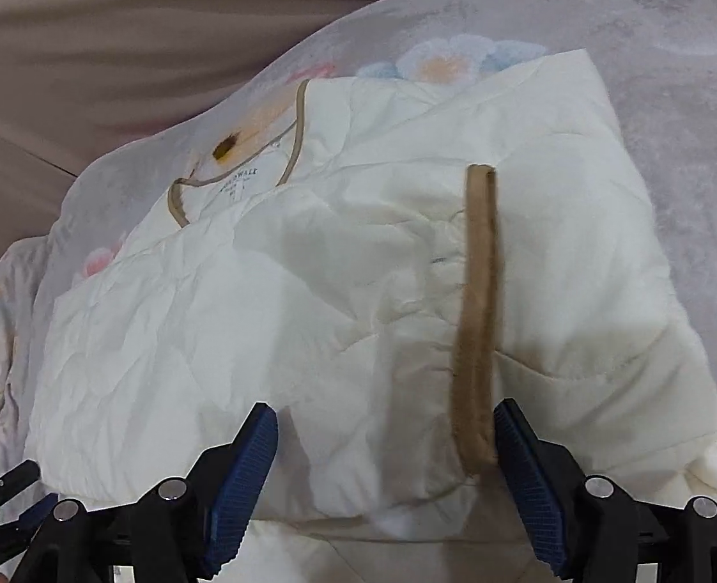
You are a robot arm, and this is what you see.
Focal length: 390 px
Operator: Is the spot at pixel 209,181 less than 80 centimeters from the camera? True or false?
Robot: true
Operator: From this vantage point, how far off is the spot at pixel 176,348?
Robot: 17.1 centimeters
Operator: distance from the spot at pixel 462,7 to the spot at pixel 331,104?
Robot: 18.8 centimeters
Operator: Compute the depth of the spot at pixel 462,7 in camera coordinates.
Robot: 28.7 centimeters
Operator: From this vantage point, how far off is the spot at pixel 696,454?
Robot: 7.0 centimeters
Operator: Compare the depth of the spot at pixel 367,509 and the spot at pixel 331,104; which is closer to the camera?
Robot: the spot at pixel 367,509
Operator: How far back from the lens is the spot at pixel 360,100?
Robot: 22.1 centimeters
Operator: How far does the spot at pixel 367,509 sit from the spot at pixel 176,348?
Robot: 11.7 centimeters
